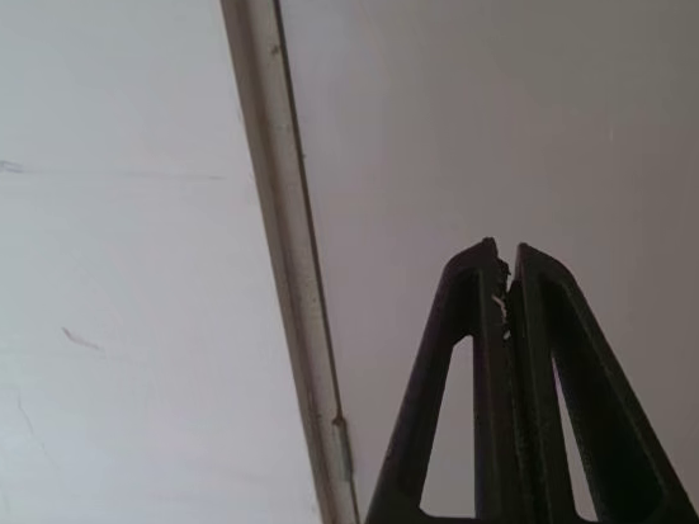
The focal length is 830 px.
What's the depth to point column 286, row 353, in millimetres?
833 mm
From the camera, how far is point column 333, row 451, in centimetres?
95.5 cm
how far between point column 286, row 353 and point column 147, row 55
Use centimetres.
31.4 cm
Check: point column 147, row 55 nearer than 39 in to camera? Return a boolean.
True
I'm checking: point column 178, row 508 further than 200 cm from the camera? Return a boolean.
False
